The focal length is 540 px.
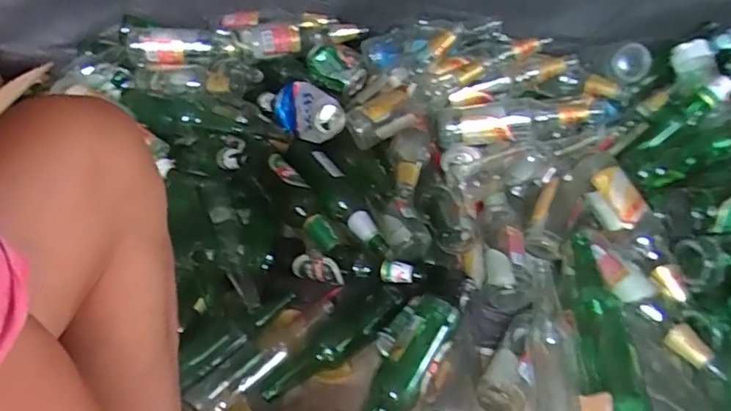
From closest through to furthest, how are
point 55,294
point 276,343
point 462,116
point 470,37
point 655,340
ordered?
point 55,294
point 655,340
point 276,343
point 462,116
point 470,37

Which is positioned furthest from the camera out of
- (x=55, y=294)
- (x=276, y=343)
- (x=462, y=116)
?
(x=462, y=116)

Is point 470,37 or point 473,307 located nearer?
point 473,307

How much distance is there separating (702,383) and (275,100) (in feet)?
2.64

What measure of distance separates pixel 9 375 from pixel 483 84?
824 mm

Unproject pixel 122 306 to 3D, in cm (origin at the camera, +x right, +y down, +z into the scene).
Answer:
(-18.5, 7.7, 41.5)

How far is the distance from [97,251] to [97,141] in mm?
84

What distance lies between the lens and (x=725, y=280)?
72.8cm

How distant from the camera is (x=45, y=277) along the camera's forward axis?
0.37 metres

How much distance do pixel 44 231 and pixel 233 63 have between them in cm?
71.9

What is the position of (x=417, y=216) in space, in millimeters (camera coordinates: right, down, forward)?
(84, 18, 882)

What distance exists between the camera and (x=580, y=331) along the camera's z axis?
2.532 ft

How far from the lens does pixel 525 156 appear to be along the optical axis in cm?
94.5

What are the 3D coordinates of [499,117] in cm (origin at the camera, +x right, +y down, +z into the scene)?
(22.8, -15.0, 92.7)

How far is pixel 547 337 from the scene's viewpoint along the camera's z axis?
77.0 centimetres

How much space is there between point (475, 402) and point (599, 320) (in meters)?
0.21

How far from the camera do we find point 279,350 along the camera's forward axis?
82.2cm

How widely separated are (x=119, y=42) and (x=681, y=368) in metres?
1.12

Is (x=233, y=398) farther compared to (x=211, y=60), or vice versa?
(x=211, y=60)

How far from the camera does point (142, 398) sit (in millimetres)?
470

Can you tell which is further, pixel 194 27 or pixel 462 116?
pixel 194 27

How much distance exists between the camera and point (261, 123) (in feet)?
3.26

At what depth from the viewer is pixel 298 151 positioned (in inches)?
38.70
